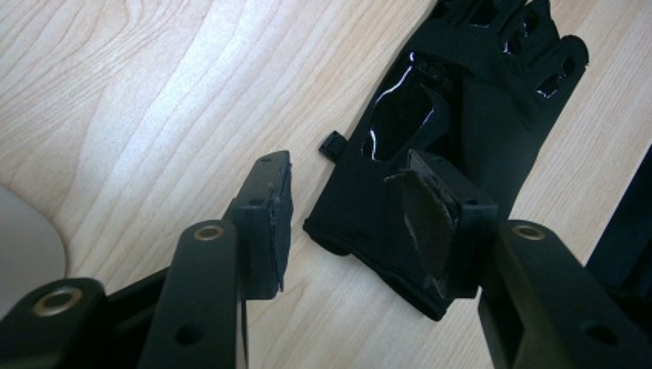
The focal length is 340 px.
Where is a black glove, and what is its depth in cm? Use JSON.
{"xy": [469, 99], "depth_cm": 17.1}
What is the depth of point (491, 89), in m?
0.18
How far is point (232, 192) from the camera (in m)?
0.16
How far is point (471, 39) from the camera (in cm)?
18.1
